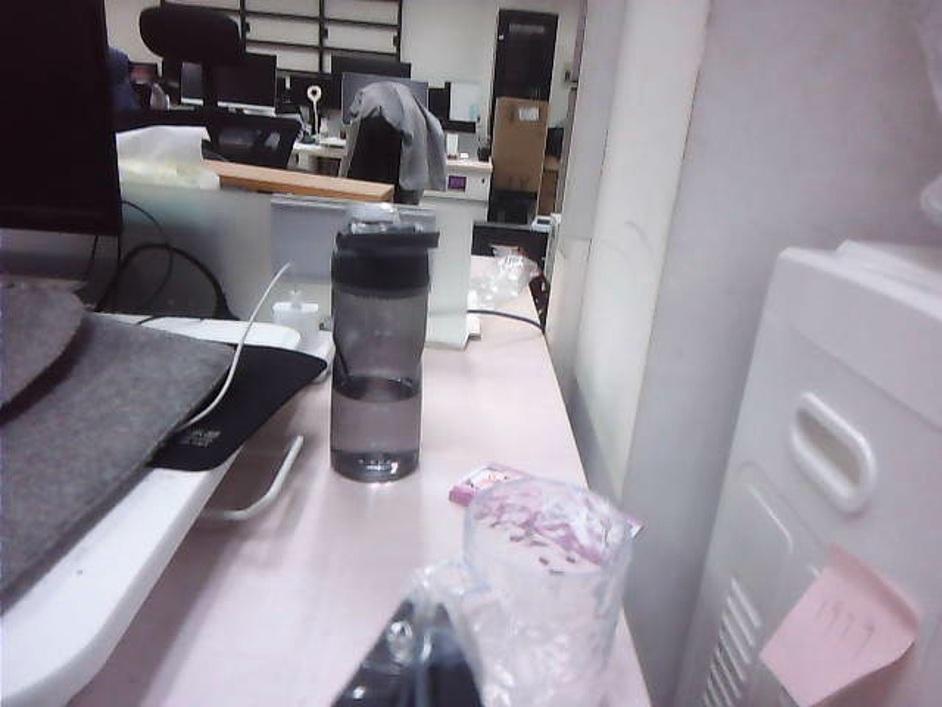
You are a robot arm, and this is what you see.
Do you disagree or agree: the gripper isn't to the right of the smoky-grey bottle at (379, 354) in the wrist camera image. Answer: Disagree
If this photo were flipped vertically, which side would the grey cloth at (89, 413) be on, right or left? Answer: Left
